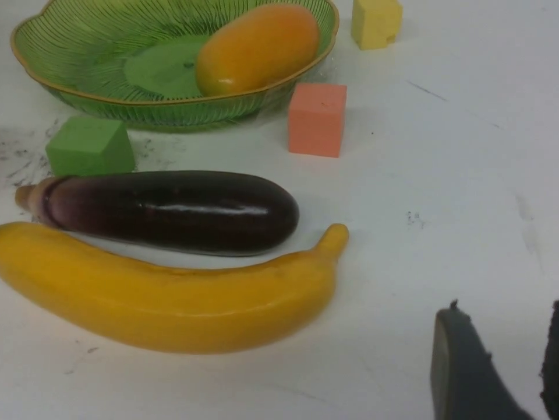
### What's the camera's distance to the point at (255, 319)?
Depth: 231 mm.

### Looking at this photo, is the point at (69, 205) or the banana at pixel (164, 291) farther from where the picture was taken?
Looks like the point at (69, 205).

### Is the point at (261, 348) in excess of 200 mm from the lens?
Yes.

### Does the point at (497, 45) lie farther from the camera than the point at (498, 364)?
Yes.

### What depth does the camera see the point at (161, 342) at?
I'd say 236 mm.

